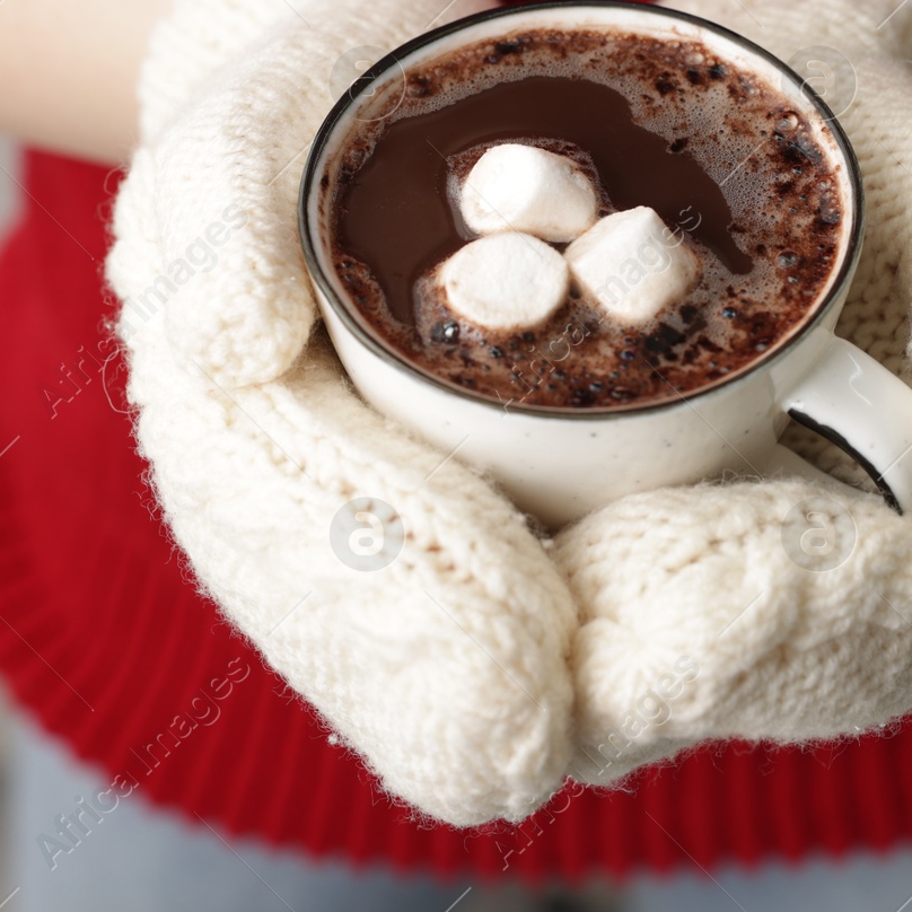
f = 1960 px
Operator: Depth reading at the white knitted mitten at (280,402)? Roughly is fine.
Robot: ~0.34 meters
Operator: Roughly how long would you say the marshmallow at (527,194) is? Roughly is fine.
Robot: ~0.02 meters
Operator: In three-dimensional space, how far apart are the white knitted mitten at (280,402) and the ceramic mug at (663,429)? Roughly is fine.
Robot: ~0.07 meters
